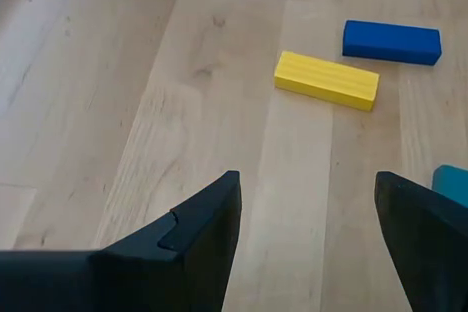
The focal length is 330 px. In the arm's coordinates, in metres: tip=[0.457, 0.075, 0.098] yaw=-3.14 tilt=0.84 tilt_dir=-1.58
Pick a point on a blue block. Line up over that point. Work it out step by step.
Blue block: pixel (380, 41)
Where the gripper would land: (295, 243)
Error right in the picture ~ 0.065 m
Error up in the picture ~ 0.141 m
Picture right, in the arm's axes = (cos(yaw), sin(yaw)) = (cos(-3.14), sin(-3.14)) = (-1.000, -0.002)
Picture up, in the arm's axes = (-sin(yaw), cos(yaw)) = (0.002, -1.000)
Move = error right * picture right + error up * picture up = 0.065 * (-1.000, -0.002) + 0.141 * (0.002, -1.000) = (-0.065, -0.141) m
New position = tip + move = (0.457, 0.075) + (-0.065, -0.141) = (0.392, -0.066) m
Length of the move = sqrt((-0.065)**2 + (-0.141)**2) = 0.155 m
Lined up already (within 0.02 m)? 0.155 >= 0.02, so no
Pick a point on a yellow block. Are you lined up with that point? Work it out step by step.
Yellow block: pixel (338, 83)
Where the gripper would land: (295, 243)
Error right in the picture ~ 0.031 m
Error up in the picture ~ 0.104 m
Picture right, in the arm's axes = (cos(yaw), sin(yaw)) = (cos(-3.14), sin(-3.14)) = (-1.000, -0.002)
Picture up, in the arm's axes = (-sin(yaw), cos(yaw)) = (0.002, -1.000)
Move = error right * picture right + error up * picture up = 0.031 * (-1.000, -0.002) + 0.104 * (0.002, -1.000) = (-0.031, -0.104) m
New position = tip + move = (0.457, 0.075) + (-0.031, -0.104) = (0.426, -0.029) m
Length of the move = sqrt((-0.031)**2 + (-0.104)**2) = 0.109 m
Lined up (within 0.02 m)? 0.109 >= 0.02, so no
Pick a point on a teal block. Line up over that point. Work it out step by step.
Teal block: pixel (455, 181)
Where the gripper would land: (295, 243)
Error right in the picture ~ 0.098 m
Error up in the picture ~ 0.034 m
Picture right, in the arm's axes = (cos(yaw), sin(yaw)) = (cos(-3.14), sin(-3.14)) = (-1.000, -0.002)
Picture up, in the arm's axes = (-sin(yaw), cos(yaw)) = (0.002, -1.000)
Move = error right * picture right + error up * picture up = 0.098 * (-1.000, -0.002) + 0.034 * (0.002, -1.000) = (-0.098, -0.034) m
New position = tip + move = (0.457, 0.075) + (-0.098, -0.034) = (0.359, 0.041) m
Length of the move = sqrt((-0.098)**2 + (-0.034)**2) = 0.104 m
Lined up already (within 0.02 m)? 0.104 >= 0.02, so no
